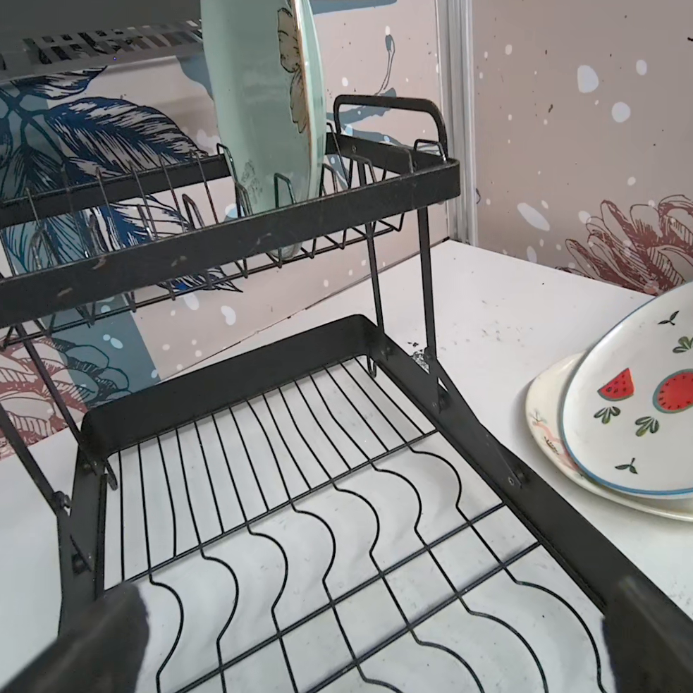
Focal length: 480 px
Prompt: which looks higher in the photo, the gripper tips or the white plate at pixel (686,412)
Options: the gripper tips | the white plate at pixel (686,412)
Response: the white plate at pixel (686,412)

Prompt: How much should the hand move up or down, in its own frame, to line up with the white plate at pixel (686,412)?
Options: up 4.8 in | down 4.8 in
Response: down 4.8 in

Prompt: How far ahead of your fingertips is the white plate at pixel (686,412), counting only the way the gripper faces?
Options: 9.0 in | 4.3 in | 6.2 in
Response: 9.0 in

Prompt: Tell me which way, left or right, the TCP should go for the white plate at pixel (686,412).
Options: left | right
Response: right

